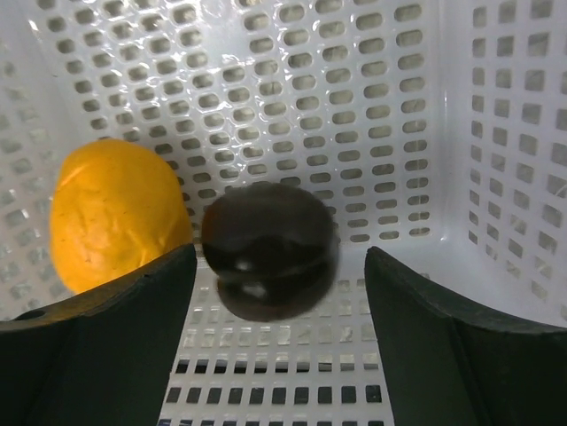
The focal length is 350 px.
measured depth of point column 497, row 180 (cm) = 13.7
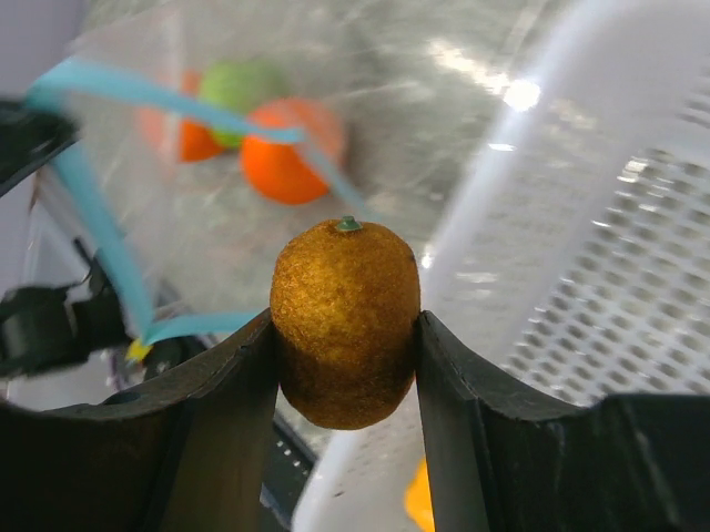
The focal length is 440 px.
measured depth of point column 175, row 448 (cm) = 6.3
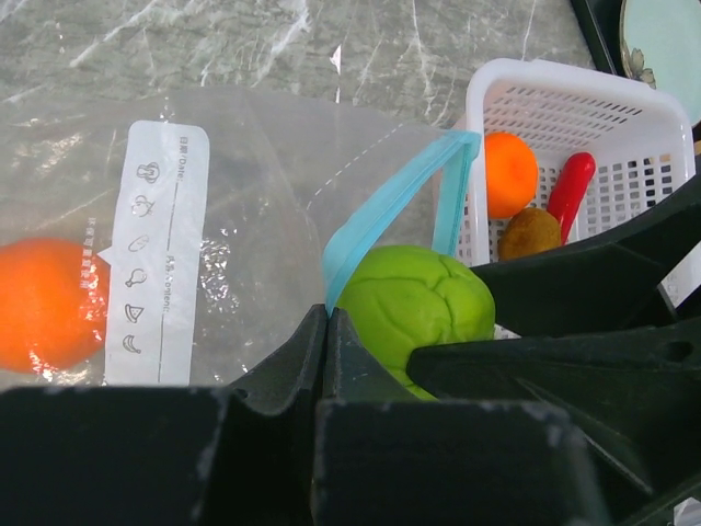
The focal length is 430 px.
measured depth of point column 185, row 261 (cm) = 29.3
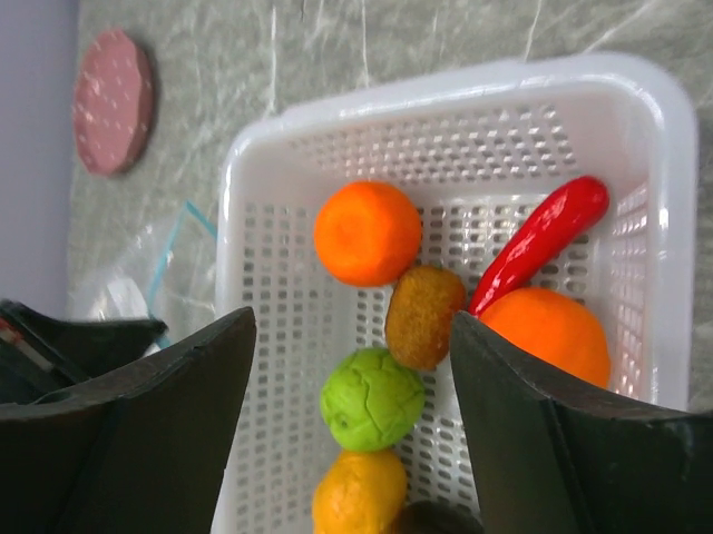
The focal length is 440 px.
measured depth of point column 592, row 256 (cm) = 25.6
